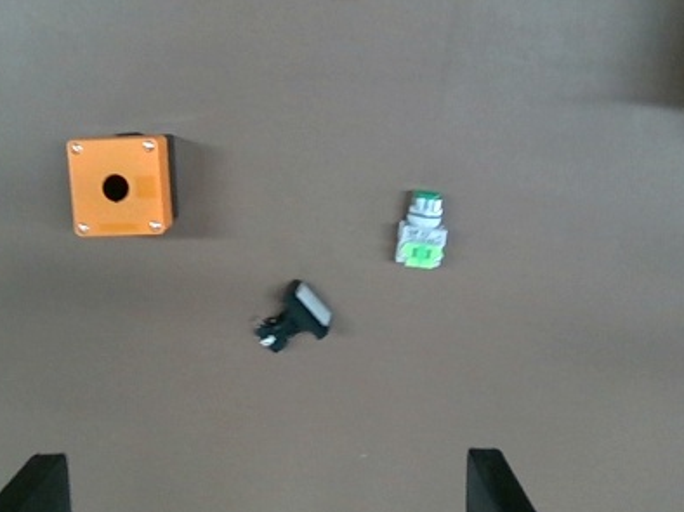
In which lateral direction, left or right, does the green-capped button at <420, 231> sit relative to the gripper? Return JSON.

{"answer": "right"}

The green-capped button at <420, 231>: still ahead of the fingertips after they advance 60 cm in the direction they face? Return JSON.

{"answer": false}

